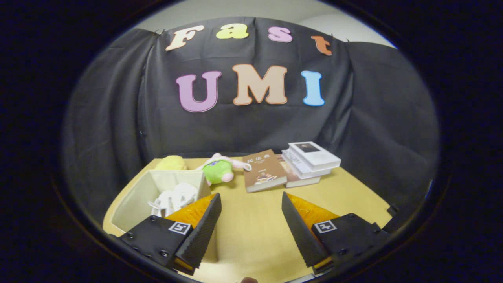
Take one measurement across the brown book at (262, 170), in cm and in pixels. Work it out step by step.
Real size ~ 16.4 cm
Opposite edges: (244, 175), (281, 165)
Size in pixels = sqrt((281 - 244)**2 + (175 - 165)**2) = 38 px
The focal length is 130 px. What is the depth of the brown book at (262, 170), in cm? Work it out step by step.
Distance = focal length * real size / size in pixels = 130 * 16.4 / 38 = 56.1 cm
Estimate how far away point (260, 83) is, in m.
0.73
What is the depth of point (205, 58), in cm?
60.8
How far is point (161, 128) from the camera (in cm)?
76.3
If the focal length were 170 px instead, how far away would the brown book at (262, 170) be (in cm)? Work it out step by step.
Distance = focal length * real size / size in pixels = 170 * 16.4 / 38 = 73.4 cm
